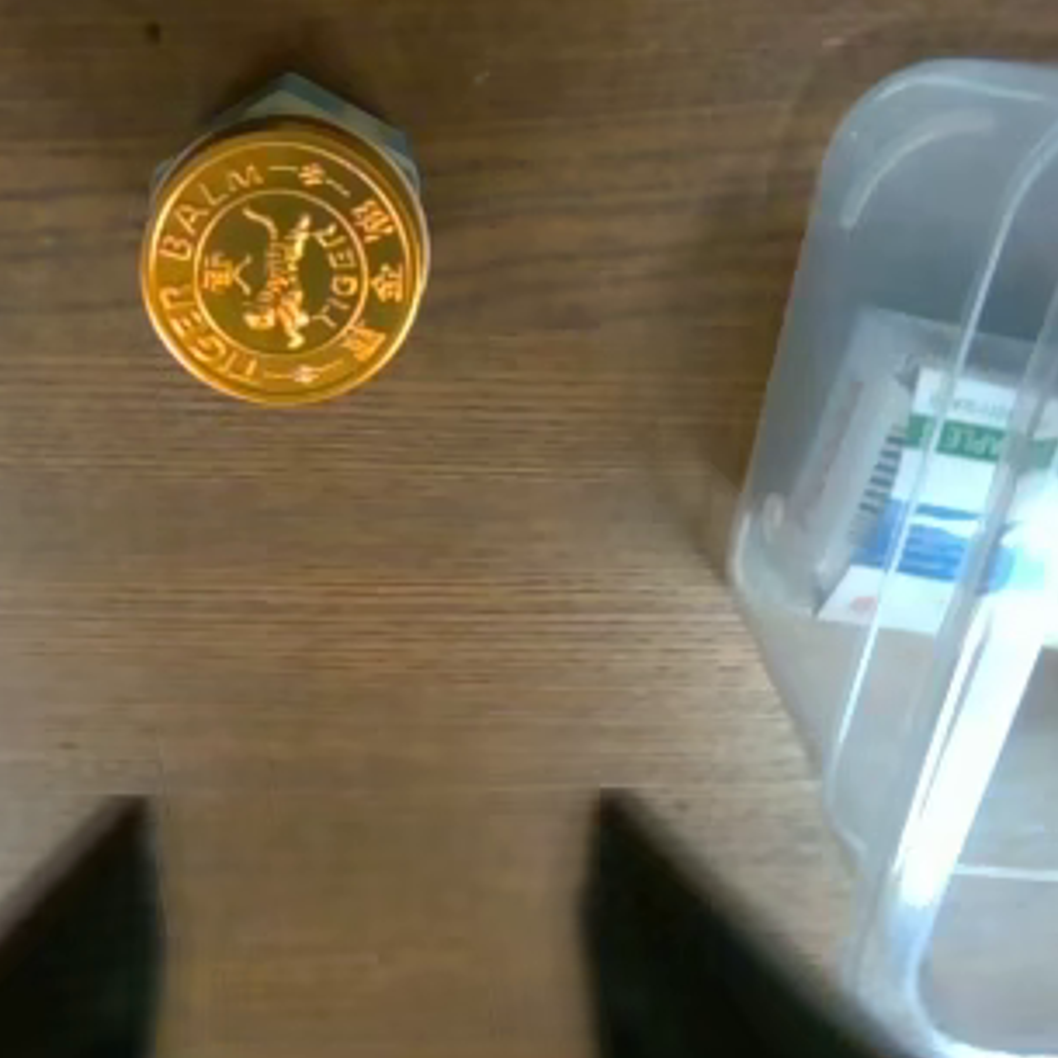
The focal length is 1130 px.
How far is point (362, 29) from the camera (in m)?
0.19
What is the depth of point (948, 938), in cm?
16.4
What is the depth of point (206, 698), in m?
0.24
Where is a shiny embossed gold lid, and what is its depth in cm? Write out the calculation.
Location: (282, 258)
Edge pixels: (284, 116), (284, 404)
Span in pixels = 404 − 116 = 288 px
Physical span ≈ 3.9 cm
Depth = focal length × physical span / span in pixels = 1130 × 3.9 / 288 = 15.3 cm
